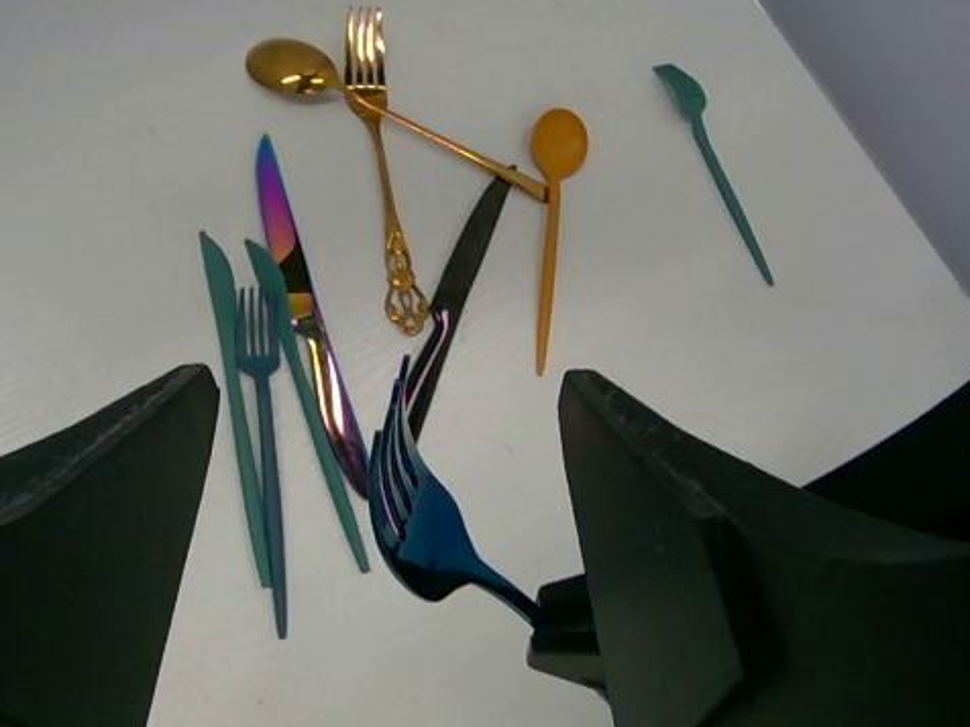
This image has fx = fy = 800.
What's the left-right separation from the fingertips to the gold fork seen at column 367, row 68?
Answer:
left 26 mm
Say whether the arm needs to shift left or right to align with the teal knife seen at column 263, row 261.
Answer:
left
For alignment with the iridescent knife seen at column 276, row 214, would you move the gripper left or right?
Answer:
left
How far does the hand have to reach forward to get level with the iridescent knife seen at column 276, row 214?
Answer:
238 mm
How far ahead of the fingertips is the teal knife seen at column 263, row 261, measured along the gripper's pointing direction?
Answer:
211 mm
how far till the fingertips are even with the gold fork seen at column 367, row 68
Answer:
339 mm
